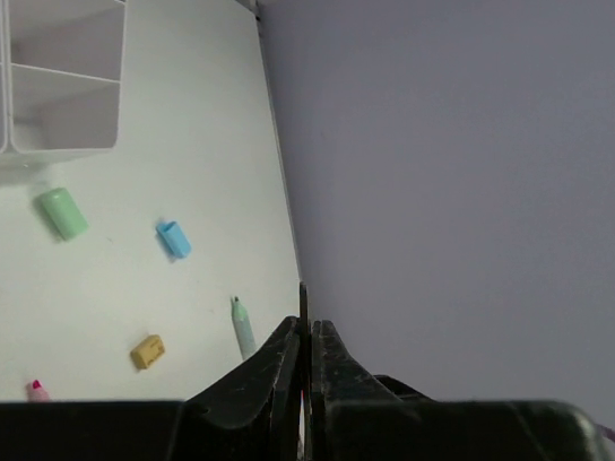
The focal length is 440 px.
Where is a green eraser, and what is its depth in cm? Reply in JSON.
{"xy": [57, 202], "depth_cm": 36.0}
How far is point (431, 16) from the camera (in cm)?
73.1
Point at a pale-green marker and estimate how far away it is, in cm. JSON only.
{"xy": [240, 316], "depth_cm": 61.6}
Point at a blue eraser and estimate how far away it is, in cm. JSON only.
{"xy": [170, 231], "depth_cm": 48.7}
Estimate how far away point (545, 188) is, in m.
0.721
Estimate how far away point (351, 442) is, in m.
0.033
